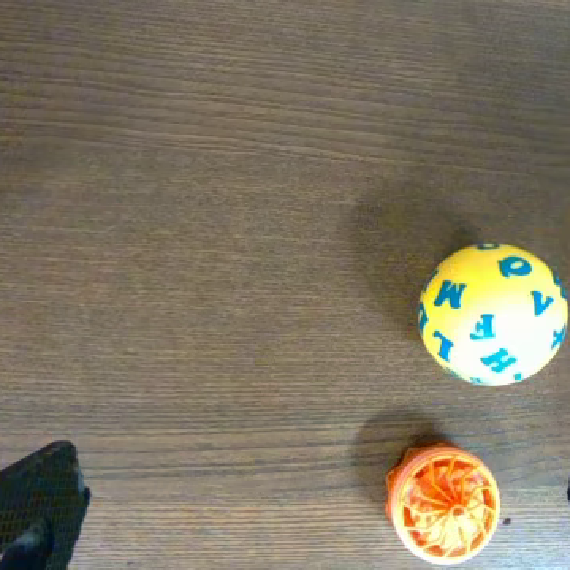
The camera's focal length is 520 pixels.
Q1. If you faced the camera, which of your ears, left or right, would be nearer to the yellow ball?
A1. left

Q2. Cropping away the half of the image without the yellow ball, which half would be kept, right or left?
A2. right

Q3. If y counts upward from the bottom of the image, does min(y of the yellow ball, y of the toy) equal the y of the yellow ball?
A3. no

